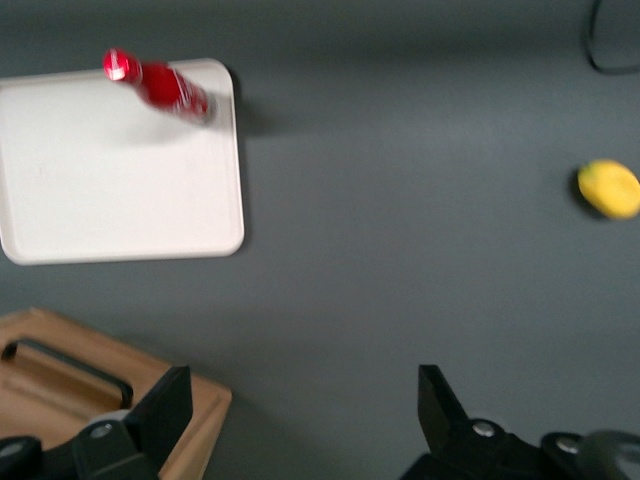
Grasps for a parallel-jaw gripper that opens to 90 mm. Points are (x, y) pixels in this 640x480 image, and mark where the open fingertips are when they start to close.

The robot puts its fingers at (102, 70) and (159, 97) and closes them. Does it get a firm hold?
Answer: Yes

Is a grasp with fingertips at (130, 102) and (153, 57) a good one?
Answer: Yes

